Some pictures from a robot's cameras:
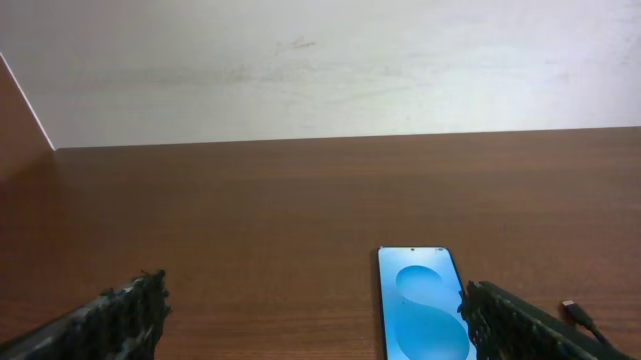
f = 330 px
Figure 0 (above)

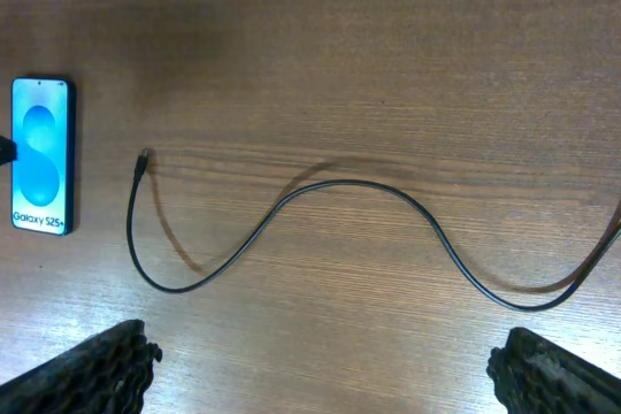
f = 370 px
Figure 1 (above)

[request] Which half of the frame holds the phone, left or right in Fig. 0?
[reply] Right
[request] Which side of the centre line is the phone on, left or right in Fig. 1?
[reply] Left
